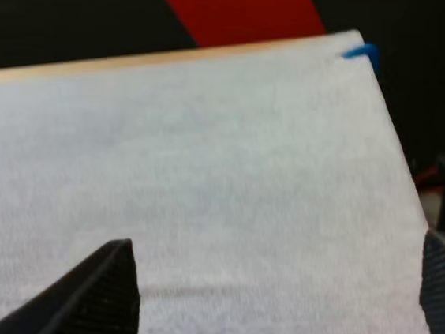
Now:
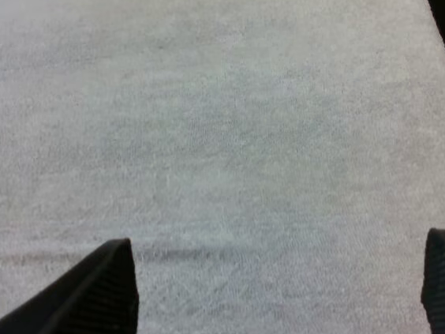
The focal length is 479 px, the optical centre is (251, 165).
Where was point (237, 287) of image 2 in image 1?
[235, 315]
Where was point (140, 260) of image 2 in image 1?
[158, 296]
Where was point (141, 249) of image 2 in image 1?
[159, 287]
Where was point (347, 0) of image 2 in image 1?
[319, 95]
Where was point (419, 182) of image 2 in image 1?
[375, 234]
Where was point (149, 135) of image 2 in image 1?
[162, 200]
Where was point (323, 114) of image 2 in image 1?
[301, 182]
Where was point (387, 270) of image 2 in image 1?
[350, 299]
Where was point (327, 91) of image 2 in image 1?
[304, 165]
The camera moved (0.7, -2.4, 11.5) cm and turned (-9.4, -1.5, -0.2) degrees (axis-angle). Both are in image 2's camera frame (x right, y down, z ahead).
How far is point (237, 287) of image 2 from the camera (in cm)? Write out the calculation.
Same point in image 1: (235, 315)
Lens distortion: small
Without the rotation = (235, 315) rotated by (9.4, 1.5, 0.2) degrees = (248, 232)
Disparity in y = 232 - 287 = -55 px
Pixels from centre = 232 - 165 = 67 px
Depth = (focal length · move down - pixels from centre · move ahead) / disparity = (479 · (-2.4) - 67 · 11.5) / (-55) = (-1149.6 - 770.5) / (-55) = -1920.1 / (-55) = 34.9 cm
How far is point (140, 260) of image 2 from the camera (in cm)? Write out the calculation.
Same point in image 1: (158, 296)
Lens distortion: small
Without the rotation = (158, 296) rotated by (9.4, 1.5, 0.2) degrees = (173, 214)
Disparity in y = 214 - 260 = -46 px
Pixels from centre = 214 - 165 = 49 px
Depth = (focal length · move down - pixels from centre · move ahead) / disparity = (479 · (-2.4) - 49 · 11.5) / (-46) = (-1149.6 - 563.5) / (-46) = -1713.1 / (-46) = 37.2 cm
